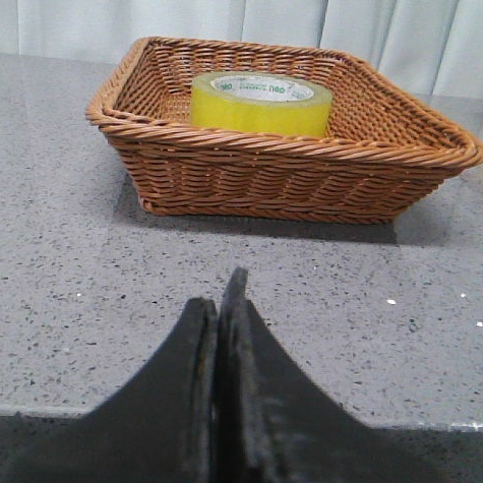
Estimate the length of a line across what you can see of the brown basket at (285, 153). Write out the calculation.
Physical span ≈ 23.7 cm
Opposite edges: (90, 123), (478, 138)
Span in pixels = √((478 - 90)² + (138 - 123)²) = 388 px
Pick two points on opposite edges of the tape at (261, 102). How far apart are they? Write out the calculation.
Physical span ≈ 10.4 cm
Opposite edges: (191, 97), (329, 109)
Span in pixels = √((329 - 191)² + (109 - 97)²) = 139 px
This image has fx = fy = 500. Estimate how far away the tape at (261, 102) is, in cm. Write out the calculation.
Depth = focal length · physical span / span in pixels = 500 · 10.4 / 139 = 37.4 cm
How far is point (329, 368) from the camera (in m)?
0.21
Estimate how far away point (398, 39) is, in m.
0.74
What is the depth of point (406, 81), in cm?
77.0
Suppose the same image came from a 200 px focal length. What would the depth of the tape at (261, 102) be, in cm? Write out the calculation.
Depth = focal length · physical span / span in pixels = 200 · 10.4 / 139 = 15.0 cm
